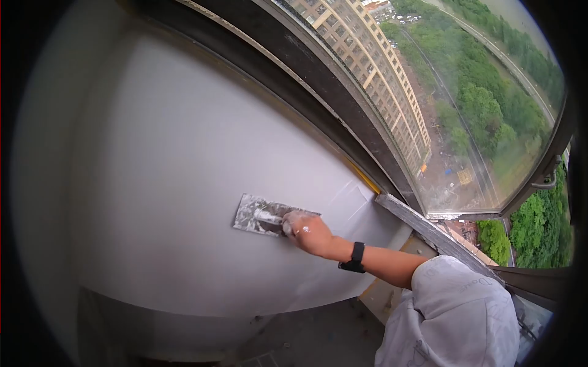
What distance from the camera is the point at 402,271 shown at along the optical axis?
0.32 metres

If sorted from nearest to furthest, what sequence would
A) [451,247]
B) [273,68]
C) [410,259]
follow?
[273,68] → [410,259] → [451,247]

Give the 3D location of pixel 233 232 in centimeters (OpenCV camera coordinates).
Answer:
(-13.7, 11.0, 38.7)

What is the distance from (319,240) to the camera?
0.38m

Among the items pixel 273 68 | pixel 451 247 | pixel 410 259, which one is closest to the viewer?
pixel 273 68

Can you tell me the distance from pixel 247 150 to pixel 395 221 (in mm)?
852

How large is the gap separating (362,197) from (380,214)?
0.21 metres

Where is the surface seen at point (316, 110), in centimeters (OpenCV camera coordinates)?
(3.9, -13.6, 33.6)

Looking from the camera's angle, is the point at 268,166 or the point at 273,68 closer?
the point at 273,68

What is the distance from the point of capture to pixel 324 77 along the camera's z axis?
0.23 m

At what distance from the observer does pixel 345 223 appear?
2.017ft

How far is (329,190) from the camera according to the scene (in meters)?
0.51

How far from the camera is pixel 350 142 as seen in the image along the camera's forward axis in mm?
417

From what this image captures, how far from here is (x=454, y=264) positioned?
22.1cm

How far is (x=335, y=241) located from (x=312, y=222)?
70mm

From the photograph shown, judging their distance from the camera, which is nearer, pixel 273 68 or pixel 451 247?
pixel 273 68

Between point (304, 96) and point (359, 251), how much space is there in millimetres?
332

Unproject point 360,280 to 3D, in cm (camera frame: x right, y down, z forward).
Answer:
(41.4, 63.0, 103.2)

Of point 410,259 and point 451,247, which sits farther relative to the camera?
point 451,247

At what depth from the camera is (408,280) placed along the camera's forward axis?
1.019 feet

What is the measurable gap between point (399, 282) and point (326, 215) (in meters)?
0.29

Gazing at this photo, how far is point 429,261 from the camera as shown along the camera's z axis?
27.4 cm

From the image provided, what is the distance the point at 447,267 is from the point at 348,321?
1.99 m
